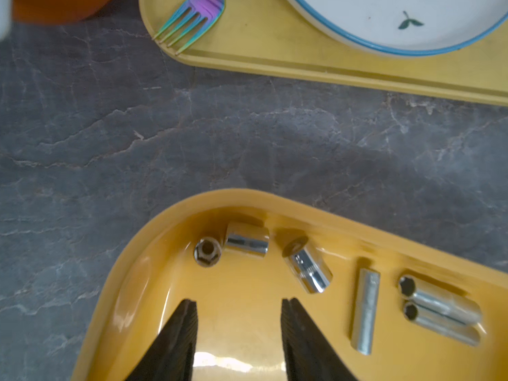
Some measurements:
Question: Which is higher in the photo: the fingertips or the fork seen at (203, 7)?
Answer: the fork seen at (203, 7)

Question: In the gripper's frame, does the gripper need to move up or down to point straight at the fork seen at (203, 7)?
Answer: up

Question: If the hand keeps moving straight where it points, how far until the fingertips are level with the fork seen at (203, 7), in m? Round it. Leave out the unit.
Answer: 0.12

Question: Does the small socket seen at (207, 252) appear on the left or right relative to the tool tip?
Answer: left

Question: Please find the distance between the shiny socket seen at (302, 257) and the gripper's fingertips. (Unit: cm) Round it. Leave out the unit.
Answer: 5

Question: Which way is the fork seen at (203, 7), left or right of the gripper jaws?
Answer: left

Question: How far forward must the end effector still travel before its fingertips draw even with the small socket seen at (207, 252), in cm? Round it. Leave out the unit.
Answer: 3

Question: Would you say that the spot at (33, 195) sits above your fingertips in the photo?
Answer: yes

